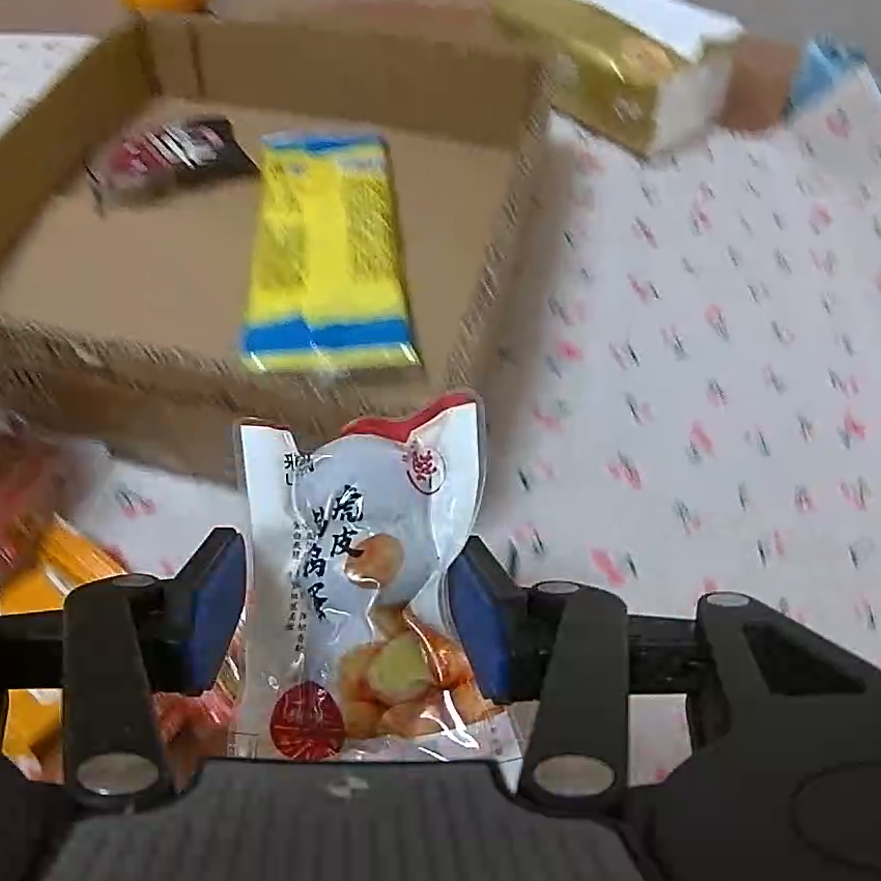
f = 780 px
Pick the nearer of the egg pouch located at (365, 574) and the yellow pack located at (329, 253).
1) the yellow pack
2) the egg pouch
2)
The dark packet located at (168, 154) length?
1) 2.5 cm
2) 8.5 cm
3) 4.6 cm
2)
Along the viewing direction, how far away is the dark packet located at (168, 154)?
1) 39.8 cm
2) 85.7 cm
1)
